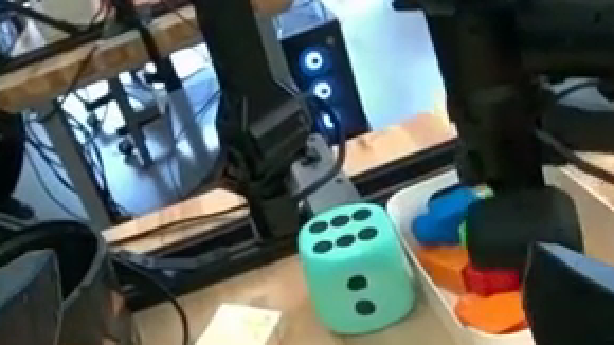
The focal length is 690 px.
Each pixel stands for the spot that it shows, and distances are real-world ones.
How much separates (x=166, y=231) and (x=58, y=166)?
1.100 meters

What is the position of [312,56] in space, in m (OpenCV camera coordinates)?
(0.013, -0.411, 2.443)

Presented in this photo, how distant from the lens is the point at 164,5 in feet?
5.552

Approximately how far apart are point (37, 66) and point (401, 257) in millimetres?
1350

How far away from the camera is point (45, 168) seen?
2.007m

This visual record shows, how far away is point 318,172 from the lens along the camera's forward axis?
0.726 meters

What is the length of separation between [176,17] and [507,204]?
1.361 meters

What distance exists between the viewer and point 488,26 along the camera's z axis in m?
0.391

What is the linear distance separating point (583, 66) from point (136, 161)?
273.7cm

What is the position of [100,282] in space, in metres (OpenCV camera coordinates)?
(-0.163, 0.087, 0.533)

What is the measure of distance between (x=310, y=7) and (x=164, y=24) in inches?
42.60

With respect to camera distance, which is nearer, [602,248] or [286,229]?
[602,248]

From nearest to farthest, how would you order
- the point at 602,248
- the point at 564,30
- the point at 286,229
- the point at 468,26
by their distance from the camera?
the point at 564,30 < the point at 468,26 < the point at 602,248 < the point at 286,229

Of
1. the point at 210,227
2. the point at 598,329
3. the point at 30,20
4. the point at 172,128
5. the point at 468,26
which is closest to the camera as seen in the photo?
the point at 598,329

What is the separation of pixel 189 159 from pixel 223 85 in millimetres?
2235

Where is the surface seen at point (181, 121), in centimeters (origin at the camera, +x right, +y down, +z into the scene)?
(-57.5, -23.1, 309.2)

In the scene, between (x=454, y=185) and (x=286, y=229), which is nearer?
(x=454, y=185)

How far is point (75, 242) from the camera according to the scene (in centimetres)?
61.0

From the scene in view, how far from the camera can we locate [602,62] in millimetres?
351

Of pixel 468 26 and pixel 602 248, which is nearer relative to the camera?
pixel 468 26

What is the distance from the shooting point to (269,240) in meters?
0.705

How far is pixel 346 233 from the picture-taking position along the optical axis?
1.884 feet

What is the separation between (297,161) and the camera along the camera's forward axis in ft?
2.304
